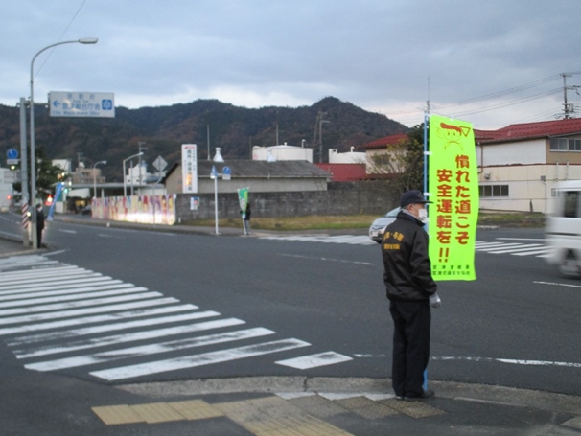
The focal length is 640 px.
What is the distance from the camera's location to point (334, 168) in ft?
225

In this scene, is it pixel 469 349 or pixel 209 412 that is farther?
pixel 469 349

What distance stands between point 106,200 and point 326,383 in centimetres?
6341

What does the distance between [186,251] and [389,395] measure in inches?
708

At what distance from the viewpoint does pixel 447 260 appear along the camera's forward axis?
6.53 meters

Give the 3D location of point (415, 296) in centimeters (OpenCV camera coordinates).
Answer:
(118, 74, 603)

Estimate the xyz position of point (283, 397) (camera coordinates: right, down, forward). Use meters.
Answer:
(-0.08, 1.88, 6.70)

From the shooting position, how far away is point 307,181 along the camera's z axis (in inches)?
2378

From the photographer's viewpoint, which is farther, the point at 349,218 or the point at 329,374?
the point at 349,218

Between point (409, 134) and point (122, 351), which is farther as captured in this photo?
point (409, 134)

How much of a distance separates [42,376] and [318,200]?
144ft

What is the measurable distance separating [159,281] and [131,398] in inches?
355

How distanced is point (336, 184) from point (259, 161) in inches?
310

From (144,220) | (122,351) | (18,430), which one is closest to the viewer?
(18,430)

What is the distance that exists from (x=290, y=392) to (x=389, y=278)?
178 cm

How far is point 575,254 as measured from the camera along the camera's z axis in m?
14.0

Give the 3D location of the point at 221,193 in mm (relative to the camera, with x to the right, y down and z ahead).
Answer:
(-5401, -1964, 50561)

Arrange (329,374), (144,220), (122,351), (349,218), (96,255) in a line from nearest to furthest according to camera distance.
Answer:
(329,374) < (122,351) < (96,255) < (349,218) < (144,220)

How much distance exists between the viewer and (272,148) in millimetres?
74363

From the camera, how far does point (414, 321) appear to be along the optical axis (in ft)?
20.0

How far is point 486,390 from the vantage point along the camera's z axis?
6.72m

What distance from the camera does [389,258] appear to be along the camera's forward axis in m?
6.14

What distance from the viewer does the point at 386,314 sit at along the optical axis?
1088 centimetres
